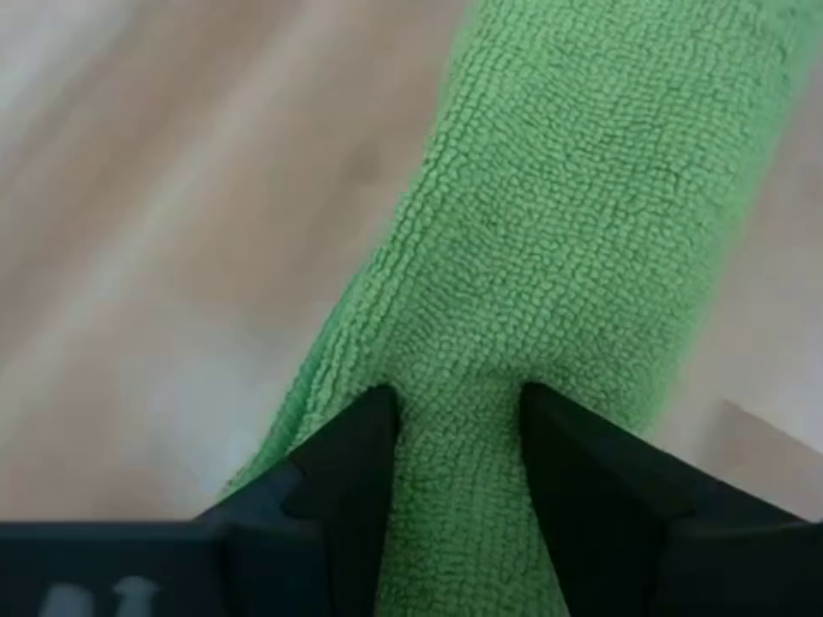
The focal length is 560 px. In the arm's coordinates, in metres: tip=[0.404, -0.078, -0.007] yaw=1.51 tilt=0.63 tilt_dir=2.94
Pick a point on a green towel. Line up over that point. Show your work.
Green towel: pixel (600, 223)
Going straight down, the gripper lands at: (450, 410)
Offset right in the picture ≈ 0.031 m
Offset up in the picture ≈ 0.037 m
Picture right, in the arm's axes = (cos(yaw), sin(yaw)) = (cos(1.51), sin(1.51)) = (0.061, 0.998)
Picture up, in the arm's axes = (-sin(yaw), cos(yaw)) = (-0.998, 0.061)
Move = offset right * picture right + offset up * picture up = 0.031 * (0.061, 0.998) + 0.037 * (-0.998, 0.061) = (-0.035, 0.033) m
Goal = tip + move = (0.404, -0.078) + (-0.035, 0.033) = (0.369, -0.045) m
Length of the move = sqrt((-0.035)^2 + 0.033^2) = 0.048 m
Lined up before moving (within 0.02 m)? 0.048 >= 0.02, so no
